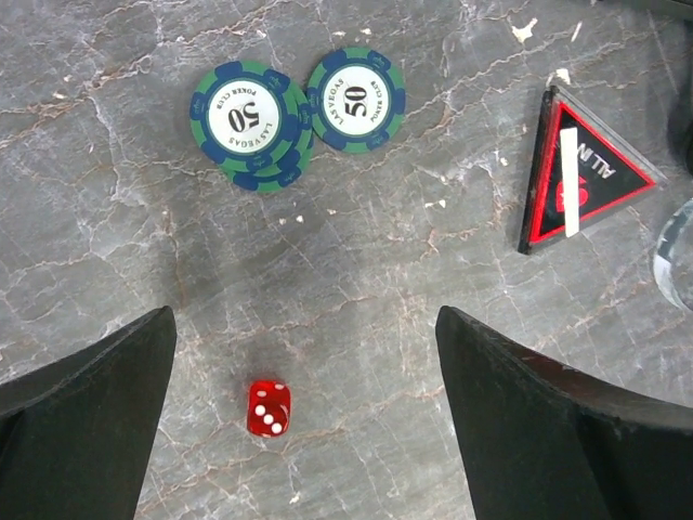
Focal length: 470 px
Give me the depth of pixel column 373, row 339. 8.2in.
Find which of pixel column 432, row 442 and pixel column 410, row 106 lies farther from the camera. Pixel column 432, row 442.
What depth would a depth sensor at the camera report for pixel column 52, row 205? 6.9in.
Straight-line distance, pixel column 373, row 339 to pixel column 489, row 125? 4.1in.
